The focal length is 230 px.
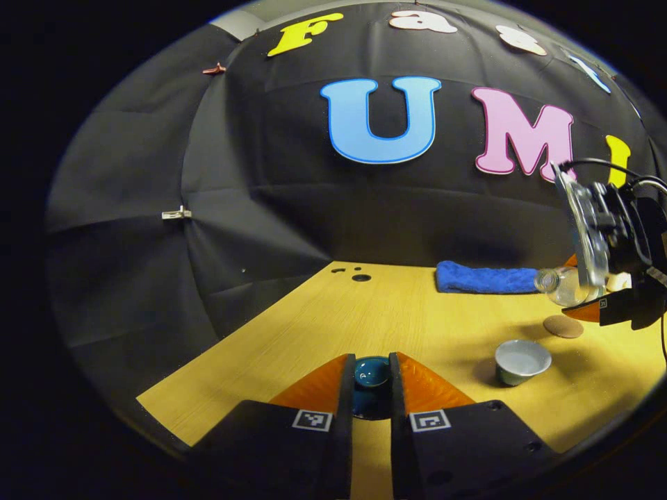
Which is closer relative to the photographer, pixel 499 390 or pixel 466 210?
pixel 499 390

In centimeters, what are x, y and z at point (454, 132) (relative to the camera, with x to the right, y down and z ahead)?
(30.9, -36.7, 45.0)

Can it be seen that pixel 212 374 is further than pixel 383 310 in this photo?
No

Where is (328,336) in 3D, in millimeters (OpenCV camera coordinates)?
(-13, 164, 345)

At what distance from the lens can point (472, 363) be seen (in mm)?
230

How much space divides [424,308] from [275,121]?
72.4 centimetres

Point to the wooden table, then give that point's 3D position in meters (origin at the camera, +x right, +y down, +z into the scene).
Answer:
(339, 319), at (0.008, 0.152, 0.405)

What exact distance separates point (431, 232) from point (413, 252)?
3.71 inches

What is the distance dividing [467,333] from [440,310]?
0.322ft

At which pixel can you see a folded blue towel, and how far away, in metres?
[485, 278], 0.505 metres

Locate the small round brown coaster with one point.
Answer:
(563, 326)

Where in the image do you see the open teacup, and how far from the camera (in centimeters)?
(522,360), 16.9 centimeters

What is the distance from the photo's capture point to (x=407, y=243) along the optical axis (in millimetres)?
640

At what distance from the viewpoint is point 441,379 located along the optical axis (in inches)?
3.42

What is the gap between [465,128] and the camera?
43.2 cm

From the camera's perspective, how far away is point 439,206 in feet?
1.815

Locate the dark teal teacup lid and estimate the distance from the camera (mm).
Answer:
(372, 371), 113 mm

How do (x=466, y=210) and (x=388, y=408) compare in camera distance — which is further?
(x=466, y=210)

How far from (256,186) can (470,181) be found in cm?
65.6

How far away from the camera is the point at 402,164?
53.6 centimetres

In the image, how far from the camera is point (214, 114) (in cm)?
49.9

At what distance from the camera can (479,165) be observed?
46.0 cm

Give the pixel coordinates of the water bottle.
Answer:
(560,285)
